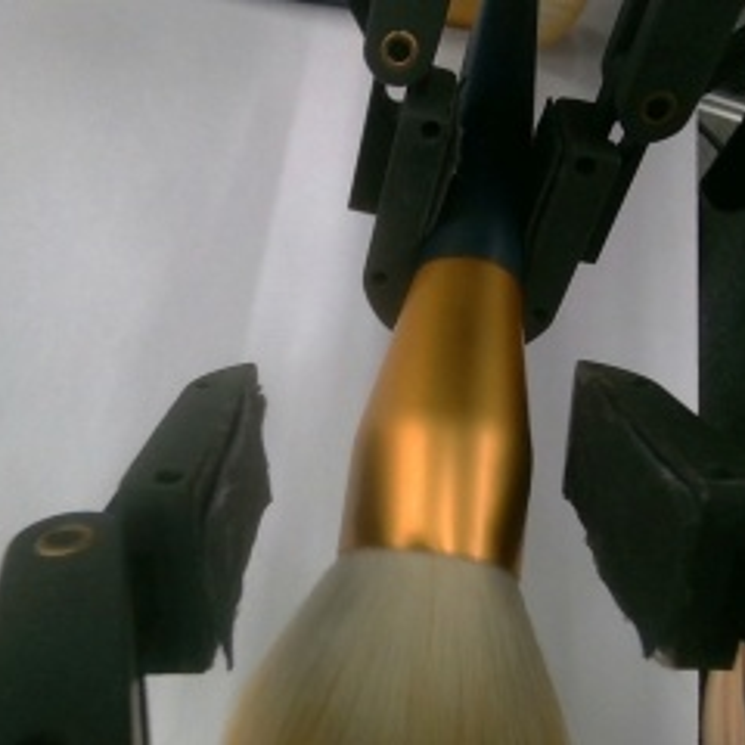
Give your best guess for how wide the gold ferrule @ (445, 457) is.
2.1 centimeters
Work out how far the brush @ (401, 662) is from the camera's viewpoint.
7.1 centimeters
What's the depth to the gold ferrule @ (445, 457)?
8.5 centimeters
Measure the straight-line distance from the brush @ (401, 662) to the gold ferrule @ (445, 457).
2.5 centimeters
